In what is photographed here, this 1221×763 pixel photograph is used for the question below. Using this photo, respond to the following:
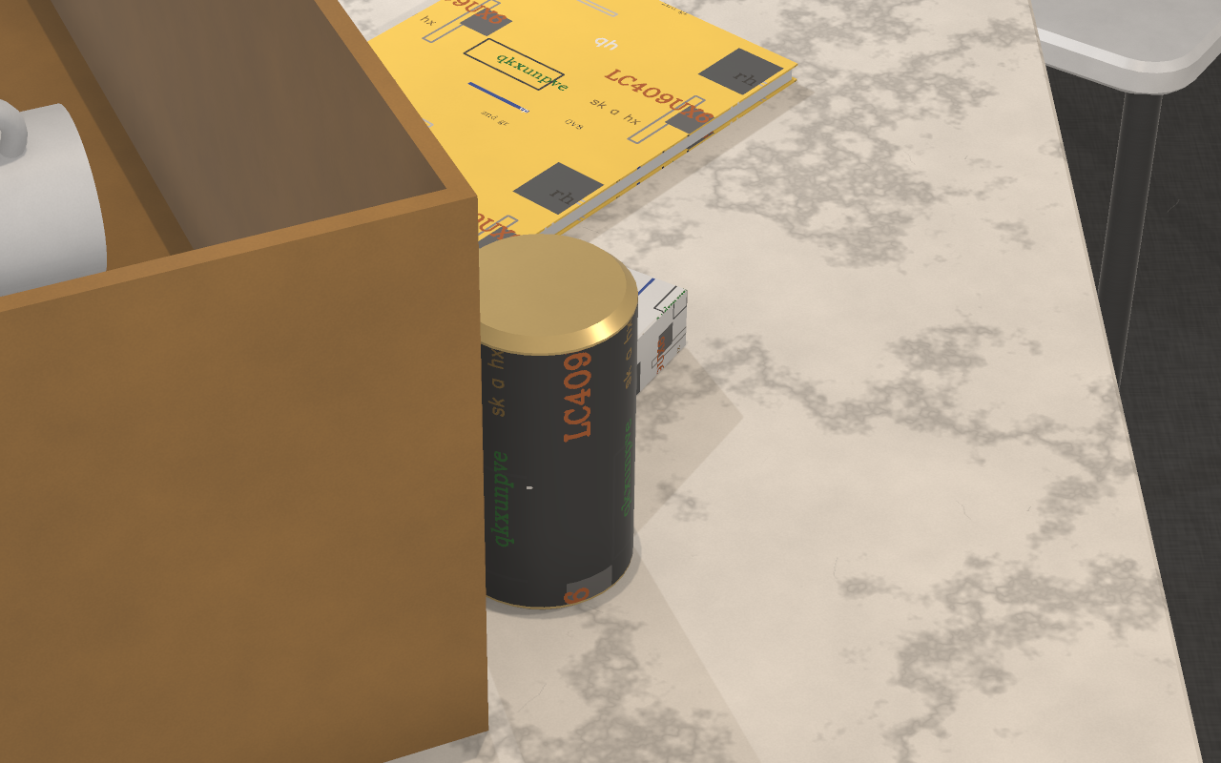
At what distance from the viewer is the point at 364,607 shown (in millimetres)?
964

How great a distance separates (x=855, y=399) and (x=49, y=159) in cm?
32.4

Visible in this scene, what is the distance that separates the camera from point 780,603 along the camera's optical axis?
1073 millimetres

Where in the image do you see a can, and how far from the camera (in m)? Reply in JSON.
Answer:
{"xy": [556, 419], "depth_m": 1.010}

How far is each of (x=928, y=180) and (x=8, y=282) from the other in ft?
1.271

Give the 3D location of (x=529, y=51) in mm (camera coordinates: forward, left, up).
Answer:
(1341, 36, 146)

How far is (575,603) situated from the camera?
3.493 ft

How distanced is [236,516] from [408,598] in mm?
76

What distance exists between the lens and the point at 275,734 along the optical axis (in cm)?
98.0

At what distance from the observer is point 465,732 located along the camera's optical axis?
101.7 centimetres

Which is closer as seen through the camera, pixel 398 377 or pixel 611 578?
pixel 398 377

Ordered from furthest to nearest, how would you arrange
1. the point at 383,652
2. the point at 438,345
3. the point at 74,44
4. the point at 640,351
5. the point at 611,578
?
the point at 74,44 → the point at 640,351 → the point at 611,578 → the point at 383,652 → the point at 438,345

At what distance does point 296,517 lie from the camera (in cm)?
92.9

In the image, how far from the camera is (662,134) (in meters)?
1.291

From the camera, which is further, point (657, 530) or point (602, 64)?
point (602, 64)

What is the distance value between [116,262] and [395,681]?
0.306 metres

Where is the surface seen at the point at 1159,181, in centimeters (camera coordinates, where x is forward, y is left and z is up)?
(294.5, -53.5, 19.5)

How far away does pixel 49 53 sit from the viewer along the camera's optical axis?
1347 mm
